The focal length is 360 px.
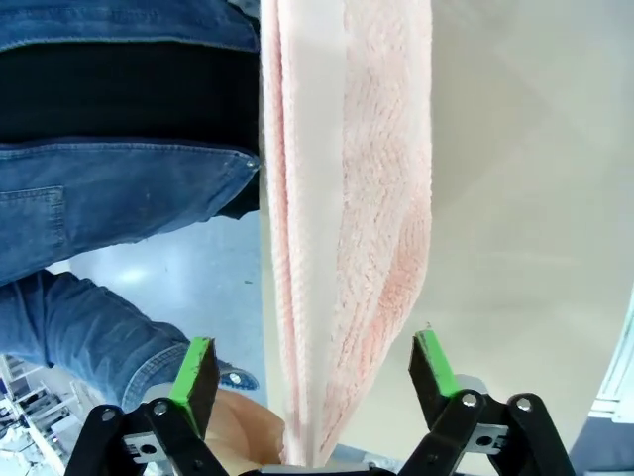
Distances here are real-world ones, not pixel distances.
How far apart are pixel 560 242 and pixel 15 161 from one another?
2.067 ft

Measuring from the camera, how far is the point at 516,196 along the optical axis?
419 millimetres

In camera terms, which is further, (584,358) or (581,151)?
(584,358)

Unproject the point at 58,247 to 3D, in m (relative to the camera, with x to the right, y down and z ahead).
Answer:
(-0.283, 0.004, 0.325)

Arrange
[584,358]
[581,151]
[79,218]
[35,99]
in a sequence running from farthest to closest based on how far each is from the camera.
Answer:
[584,358]
[581,151]
[79,218]
[35,99]

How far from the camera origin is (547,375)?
0.442 m

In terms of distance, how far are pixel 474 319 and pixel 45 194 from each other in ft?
1.833

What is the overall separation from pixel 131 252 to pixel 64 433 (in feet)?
11.498

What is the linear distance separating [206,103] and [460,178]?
34.9 cm

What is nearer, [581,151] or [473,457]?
[581,151]

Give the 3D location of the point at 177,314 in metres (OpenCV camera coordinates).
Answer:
(-0.879, 0.453, 2.138)

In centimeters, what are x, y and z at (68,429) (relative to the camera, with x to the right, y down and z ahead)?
(-333.6, 251.3, 354.6)

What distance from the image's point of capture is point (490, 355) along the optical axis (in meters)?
0.478

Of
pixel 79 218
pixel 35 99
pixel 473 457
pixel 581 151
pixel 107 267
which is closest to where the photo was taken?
pixel 35 99

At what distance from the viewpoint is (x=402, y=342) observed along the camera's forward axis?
0.536 metres

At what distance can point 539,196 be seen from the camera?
404 millimetres

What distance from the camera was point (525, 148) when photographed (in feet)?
1.308

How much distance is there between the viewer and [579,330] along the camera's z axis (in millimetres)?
409

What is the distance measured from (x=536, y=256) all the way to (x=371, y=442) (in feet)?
1.476

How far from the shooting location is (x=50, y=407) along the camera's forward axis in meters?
3.602

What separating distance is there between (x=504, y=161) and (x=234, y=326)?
1766mm

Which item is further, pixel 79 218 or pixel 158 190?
pixel 158 190

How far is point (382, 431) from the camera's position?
1.945ft
